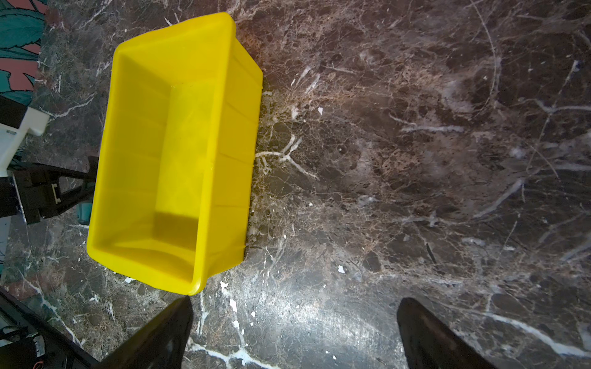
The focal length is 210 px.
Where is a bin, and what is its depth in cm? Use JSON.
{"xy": [236, 144], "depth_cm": 20.7}
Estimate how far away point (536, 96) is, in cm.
16.2
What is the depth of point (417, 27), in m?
0.198
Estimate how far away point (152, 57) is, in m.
0.238
